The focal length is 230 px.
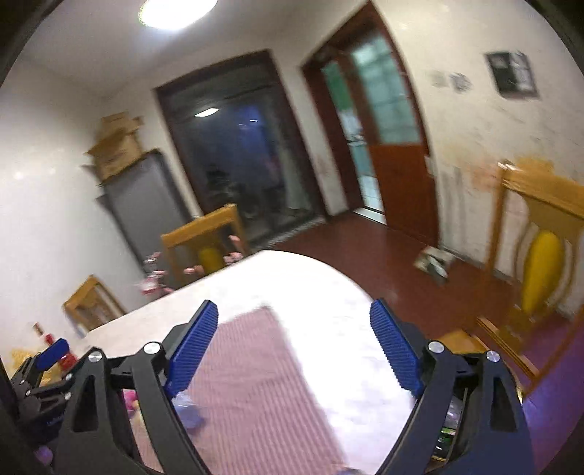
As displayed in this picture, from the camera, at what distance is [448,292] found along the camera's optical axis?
3.961 feet

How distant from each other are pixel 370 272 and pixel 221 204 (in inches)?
76.09

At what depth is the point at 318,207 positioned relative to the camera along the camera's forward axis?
302.2cm

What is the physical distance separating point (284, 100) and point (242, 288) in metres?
2.546

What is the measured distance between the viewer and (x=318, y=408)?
0.858ft

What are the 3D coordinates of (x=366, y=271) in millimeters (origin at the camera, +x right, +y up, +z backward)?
(589, -247, -1776)

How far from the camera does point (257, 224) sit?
292.5 cm

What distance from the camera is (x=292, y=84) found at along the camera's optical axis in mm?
2308

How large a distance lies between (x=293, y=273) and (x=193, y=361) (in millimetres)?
555

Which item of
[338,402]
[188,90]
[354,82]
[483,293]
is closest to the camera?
[338,402]

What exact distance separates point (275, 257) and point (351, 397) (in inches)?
21.69

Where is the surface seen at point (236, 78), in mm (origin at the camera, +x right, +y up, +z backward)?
(-732, 2049, -2195)

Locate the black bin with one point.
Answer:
(453, 420)

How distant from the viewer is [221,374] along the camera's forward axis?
1.215 ft

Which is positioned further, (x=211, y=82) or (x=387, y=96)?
(x=211, y=82)

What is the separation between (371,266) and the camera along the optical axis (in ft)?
5.923

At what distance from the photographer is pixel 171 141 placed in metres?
2.104

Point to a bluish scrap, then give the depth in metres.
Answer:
[190, 409], 0.264 metres

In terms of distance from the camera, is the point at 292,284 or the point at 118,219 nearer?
the point at 292,284
